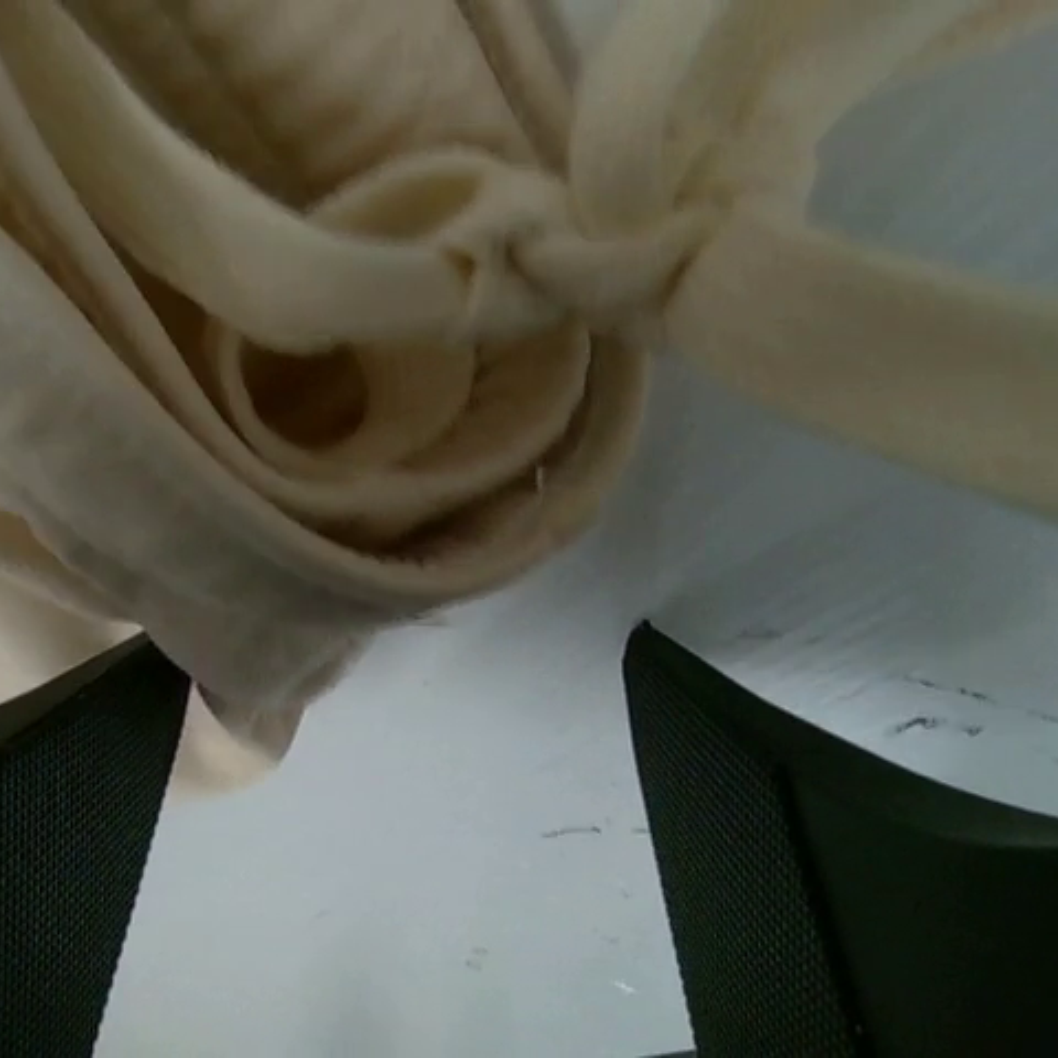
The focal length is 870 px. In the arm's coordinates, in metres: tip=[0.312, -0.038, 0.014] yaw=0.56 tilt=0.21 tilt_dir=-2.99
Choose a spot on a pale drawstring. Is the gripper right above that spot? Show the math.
Pale drawstring: at (673, 236)
Going straight down, the gripper lands at: (413, 609)
Offset right in the image ≈ 0.030 m
Offset up in the image ≈ 0.082 m
Image right, in the arm's axes = (cos(yaw), sin(yaw)) = (cos(0.56), sin(0.56)) = (0.847, 0.531)
Image up, in the arm's axes = (-sin(yaw), cos(yaw)) = (-0.531, 0.847)
Move = offset right × image right + offset up × image up = 0.030 × (0.847, 0.531) + 0.082 × (-0.531, 0.847) = (-0.018, 0.085) m
New position = tip + move = (0.312, -0.038) + (-0.018, 0.085) = (0.294, 0.047) m
Distance to move = √((-0.018)² + 0.085²) = 0.087 m
Lined up (within 0.02 m)? 0.087 ≥ 0.02, so no
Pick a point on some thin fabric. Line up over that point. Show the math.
Thin fabric: at (228, 329)
Going straight down, the gripper lands at: (413, 609)
Offset right in the image ≈ -0.013 m
Offset up in the image ≈ 0.070 m
Image right, in the arm's axes = (cos(yaw), sin(yaw)) = (cos(0.56), sin(0.56)) = (0.847, 0.531)
Image up, in the arm's axes = (-sin(yaw), cos(yaw)) = (-0.531, 0.847)
Move = offset right × image right + offset up × image up = -0.013 × (0.847, 0.531) + 0.070 × (-0.531, 0.847) = (-0.048, 0.052) m
New position = tip + move = (0.312, -0.038) + (-0.048, 0.052) = (0.264, 0.014) m
Distance to move = √((-0.048)² + 0.052²) = 0.071 m
Lined up before moving (within 0.02 m)? 0.071 ≥ 0.02, so no
